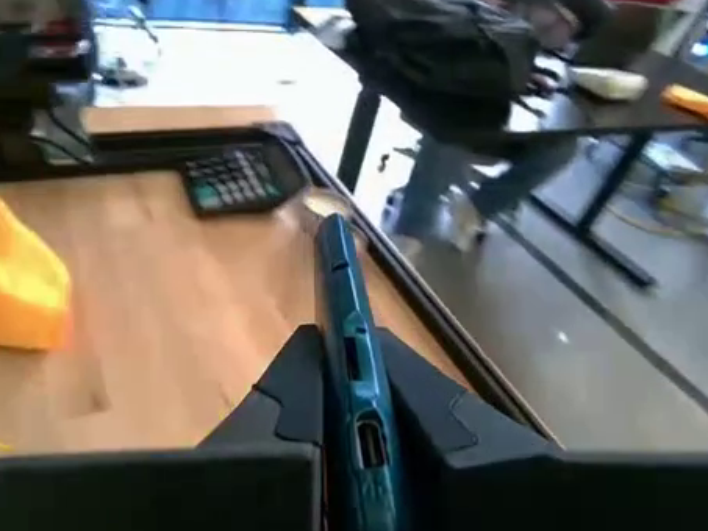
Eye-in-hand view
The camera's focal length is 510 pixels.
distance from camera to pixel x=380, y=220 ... 2.07 meters.
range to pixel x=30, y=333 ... 0.39 meters.
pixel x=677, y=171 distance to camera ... 3.25 meters.
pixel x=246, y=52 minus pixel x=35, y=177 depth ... 2.82 meters.
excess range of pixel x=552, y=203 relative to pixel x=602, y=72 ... 1.25 meters.
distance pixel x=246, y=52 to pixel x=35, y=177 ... 3.14 meters.
